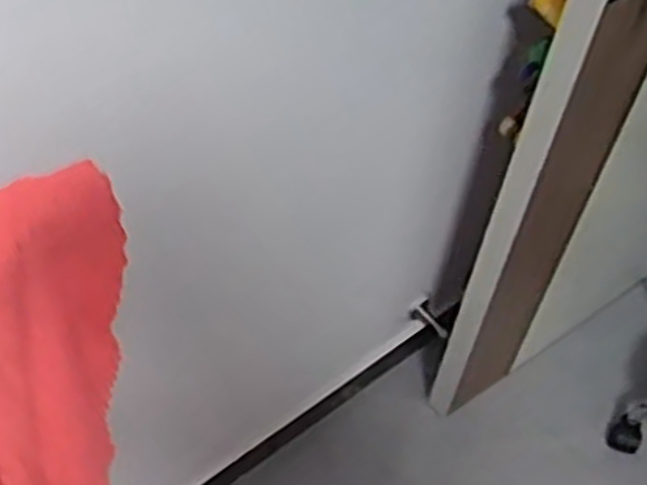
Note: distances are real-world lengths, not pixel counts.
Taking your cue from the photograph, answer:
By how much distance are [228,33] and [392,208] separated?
0.37 meters

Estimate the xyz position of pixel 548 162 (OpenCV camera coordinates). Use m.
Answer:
(0.295, -0.104, 1.255)

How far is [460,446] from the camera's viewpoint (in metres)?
1.61

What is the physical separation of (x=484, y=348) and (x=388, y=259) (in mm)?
213

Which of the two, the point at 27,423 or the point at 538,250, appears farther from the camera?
the point at 538,250

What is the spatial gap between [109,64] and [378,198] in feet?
1.58

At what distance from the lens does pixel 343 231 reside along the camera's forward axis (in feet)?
4.99

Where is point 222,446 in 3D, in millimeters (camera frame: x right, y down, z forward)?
(-167, 337, 1515)

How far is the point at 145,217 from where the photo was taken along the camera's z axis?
1488 mm

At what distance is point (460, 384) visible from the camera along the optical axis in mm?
1582

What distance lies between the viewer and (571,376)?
1593 mm

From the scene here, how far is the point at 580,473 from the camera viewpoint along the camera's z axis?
160.1 centimetres

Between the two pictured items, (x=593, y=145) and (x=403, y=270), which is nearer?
(x=593, y=145)

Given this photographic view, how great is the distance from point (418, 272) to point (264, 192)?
0.951 feet

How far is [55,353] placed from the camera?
1.460 feet

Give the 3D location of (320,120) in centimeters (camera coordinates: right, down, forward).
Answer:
(-0.6, -18.5, 142.1)

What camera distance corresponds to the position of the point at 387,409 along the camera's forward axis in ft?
5.28

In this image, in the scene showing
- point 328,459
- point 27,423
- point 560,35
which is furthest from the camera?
point 328,459

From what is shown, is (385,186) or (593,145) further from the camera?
(385,186)

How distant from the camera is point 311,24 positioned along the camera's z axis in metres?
1.34

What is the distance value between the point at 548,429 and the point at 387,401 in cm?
27.4

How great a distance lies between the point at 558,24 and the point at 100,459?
2.416 feet

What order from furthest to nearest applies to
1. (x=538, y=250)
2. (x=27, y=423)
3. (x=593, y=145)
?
1. (x=538, y=250)
2. (x=593, y=145)
3. (x=27, y=423)
